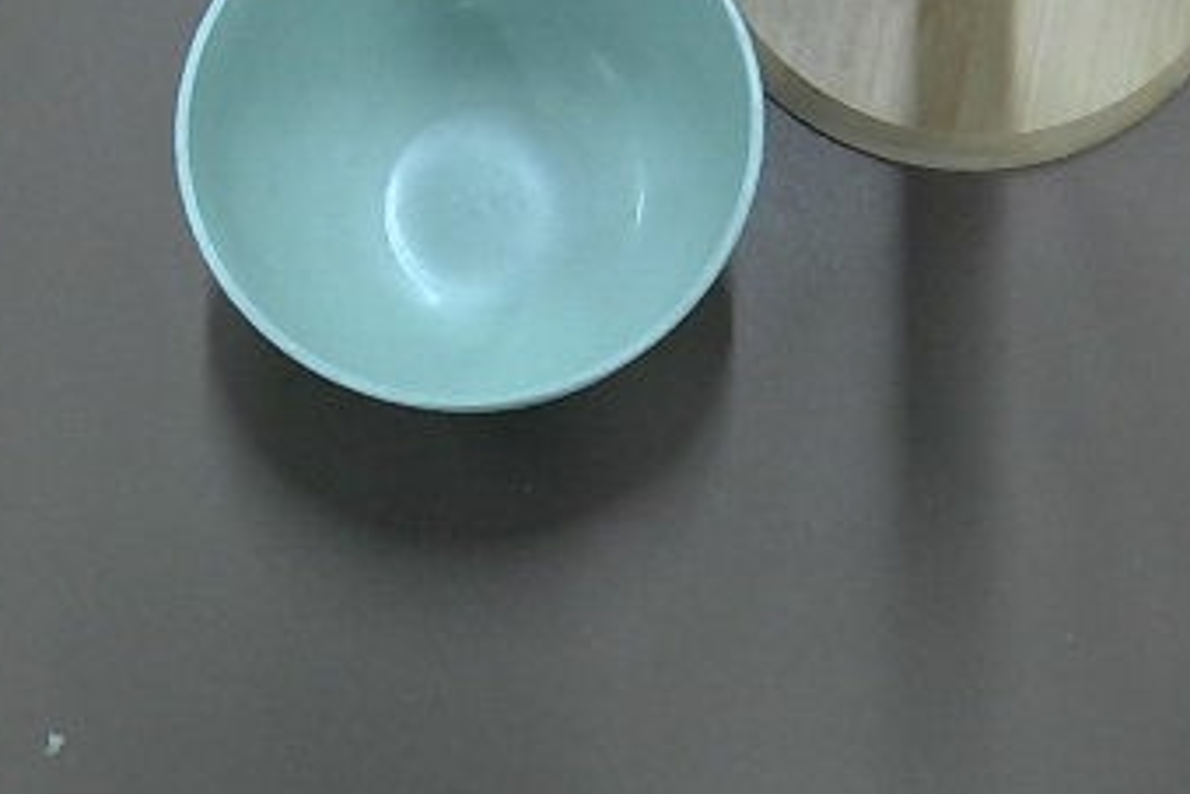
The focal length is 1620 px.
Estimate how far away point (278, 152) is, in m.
0.40
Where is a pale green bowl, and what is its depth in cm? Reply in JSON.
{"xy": [474, 117], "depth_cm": 41.6}
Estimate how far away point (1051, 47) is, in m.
0.41
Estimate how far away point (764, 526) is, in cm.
40.7
